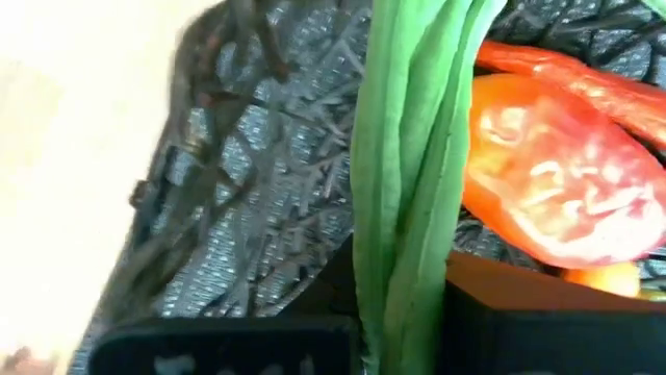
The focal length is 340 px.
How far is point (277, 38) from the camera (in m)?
0.157
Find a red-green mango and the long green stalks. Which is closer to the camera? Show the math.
Red-green mango: at (553, 198), depth ≈ 12.5 cm
Long green stalks: at (406, 156), depth ≈ 7.2 cm
Comparison: 7.2 < 12.5
Closer: long green stalks
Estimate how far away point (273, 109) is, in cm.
16.7
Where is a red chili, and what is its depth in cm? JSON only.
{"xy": [562, 68], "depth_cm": 14.2}
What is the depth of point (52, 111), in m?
0.155
